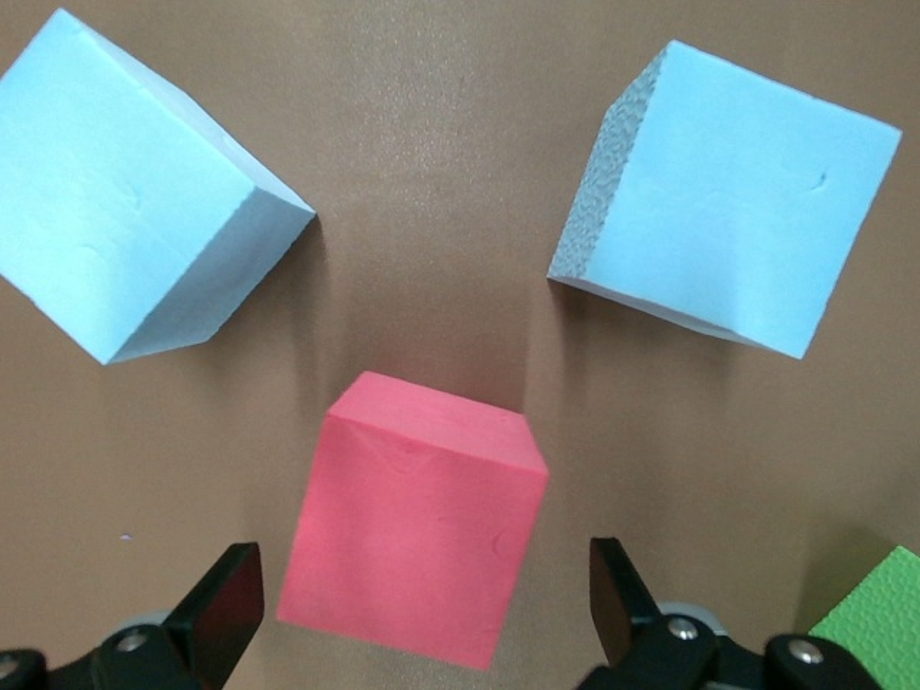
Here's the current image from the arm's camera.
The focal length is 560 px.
the light blue block near x=145, y=223 is the destination; in depth from the camera, the green block near x=877, y=621 goes closer
Taking the green block near x=877, y=621 as reference, the pink block near x=426, y=488 appears on the left side in the photo.
Left/right direction to push the light blue block near x=145, y=223 to the green block near x=877, y=621: right.
In this shot, the vertical image direction of the green block near x=877, y=621 with respect to the light blue block near x=145, y=223 is down.
The pink block near x=426, y=488 is the target; the vertical direction the light blue block near x=145, y=223 needs to travel in the image is down.
